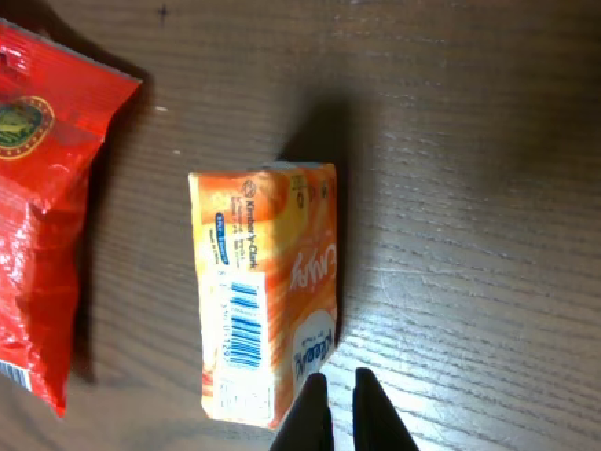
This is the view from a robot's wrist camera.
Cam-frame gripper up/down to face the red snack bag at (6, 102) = Up
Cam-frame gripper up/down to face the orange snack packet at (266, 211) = Up
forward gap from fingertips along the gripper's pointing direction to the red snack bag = 10.7 cm
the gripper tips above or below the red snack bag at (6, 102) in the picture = Below
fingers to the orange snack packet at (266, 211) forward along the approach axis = 3.6 cm
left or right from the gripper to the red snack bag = Left
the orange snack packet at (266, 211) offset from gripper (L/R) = 1.6 cm to the left
